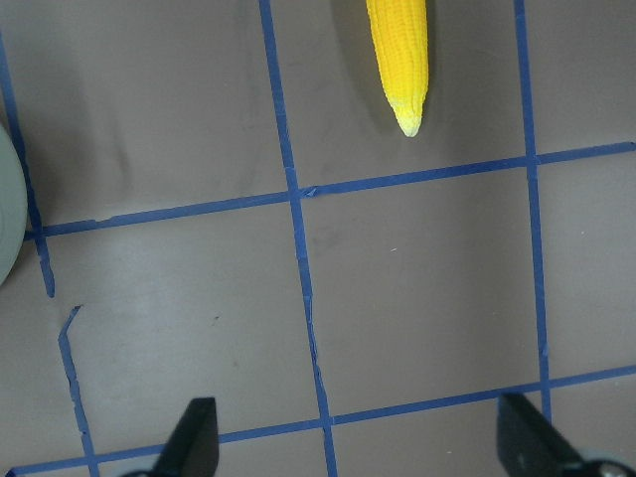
Relative to the camera, the spot at pixel 352,430 is deeper than the spot at pixel 525,448 by 37 cm.
Taking depth into account, the spot at pixel 246,361 and the spot at pixel 124,260 are 16 cm apart.
By my estimate, the spot at pixel 246,361 is 47 cm from the camera.
The camera is separated from the spot at pixel 377,174 by 45 cm.
Checking the spot at pixel 613,441 against the spot at pixel 157,45, the one with less depth is the spot at pixel 157,45.
